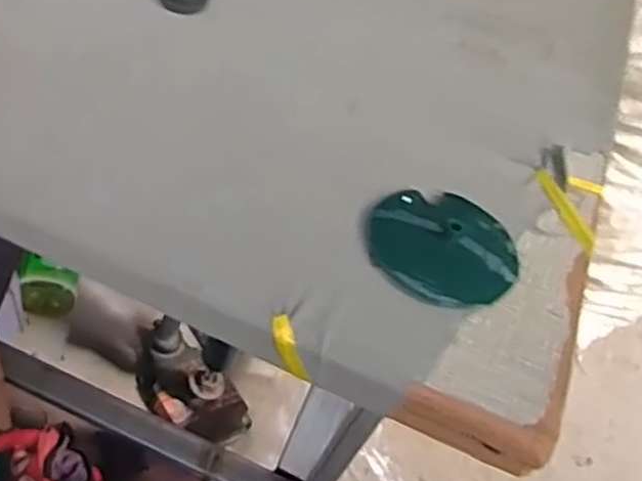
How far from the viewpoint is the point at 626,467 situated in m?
1.13

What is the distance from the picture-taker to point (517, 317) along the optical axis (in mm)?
393

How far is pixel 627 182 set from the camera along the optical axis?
1.12 meters

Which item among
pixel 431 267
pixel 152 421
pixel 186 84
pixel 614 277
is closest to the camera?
pixel 431 267

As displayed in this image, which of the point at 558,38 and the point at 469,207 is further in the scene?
the point at 558,38

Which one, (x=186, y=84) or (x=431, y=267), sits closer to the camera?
(x=431, y=267)

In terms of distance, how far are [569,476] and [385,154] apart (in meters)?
0.89

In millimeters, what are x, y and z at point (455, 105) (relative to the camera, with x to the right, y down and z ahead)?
(74, -78, 483)

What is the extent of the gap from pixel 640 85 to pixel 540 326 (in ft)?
2.44

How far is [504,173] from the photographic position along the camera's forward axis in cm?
45.8

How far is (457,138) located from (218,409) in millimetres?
651

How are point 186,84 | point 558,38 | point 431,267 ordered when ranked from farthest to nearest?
point 558,38 > point 186,84 > point 431,267

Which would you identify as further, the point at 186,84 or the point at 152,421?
the point at 152,421

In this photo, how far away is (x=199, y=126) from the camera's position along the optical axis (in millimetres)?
428

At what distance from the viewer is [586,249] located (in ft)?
1.44

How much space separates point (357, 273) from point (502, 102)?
17.9 centimetres

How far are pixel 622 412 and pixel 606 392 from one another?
0.05 meters

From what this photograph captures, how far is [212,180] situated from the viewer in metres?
0.41

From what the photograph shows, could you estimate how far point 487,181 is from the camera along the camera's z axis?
447mm

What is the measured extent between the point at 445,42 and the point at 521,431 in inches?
10.78

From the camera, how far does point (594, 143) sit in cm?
49.2

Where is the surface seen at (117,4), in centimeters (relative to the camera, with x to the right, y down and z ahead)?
(-13.2, -15.0, 47.5)

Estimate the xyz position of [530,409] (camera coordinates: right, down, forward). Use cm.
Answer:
(9.0, 7.7, 35.9)
